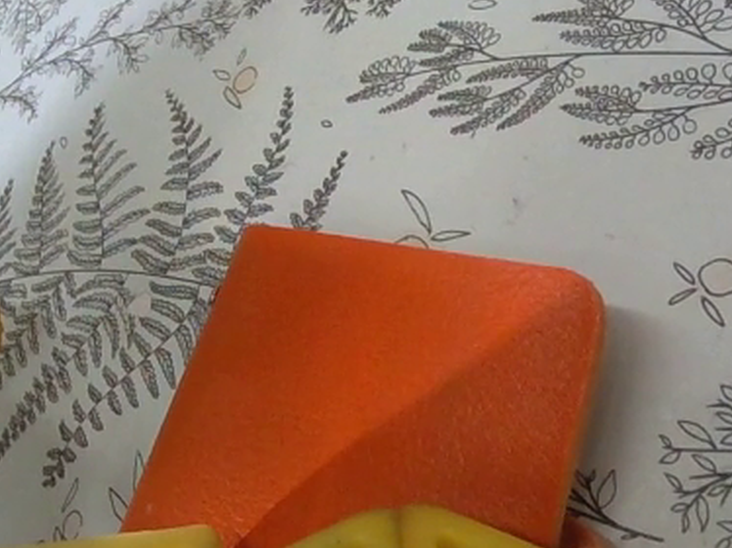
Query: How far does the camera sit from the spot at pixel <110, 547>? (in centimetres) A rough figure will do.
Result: about 10 cm
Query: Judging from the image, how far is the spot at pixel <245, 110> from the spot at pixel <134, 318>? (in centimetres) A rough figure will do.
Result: about 5 cm
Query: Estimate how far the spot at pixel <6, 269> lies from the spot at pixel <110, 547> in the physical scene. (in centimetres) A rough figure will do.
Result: about 11 cm
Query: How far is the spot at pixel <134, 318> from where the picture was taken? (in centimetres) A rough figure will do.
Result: about 15 cm
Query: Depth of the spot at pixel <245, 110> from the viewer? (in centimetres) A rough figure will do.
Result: about 16 cm
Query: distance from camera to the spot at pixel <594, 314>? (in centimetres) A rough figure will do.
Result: about 9 cm
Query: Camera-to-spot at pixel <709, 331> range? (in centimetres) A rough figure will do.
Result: about 9 cm
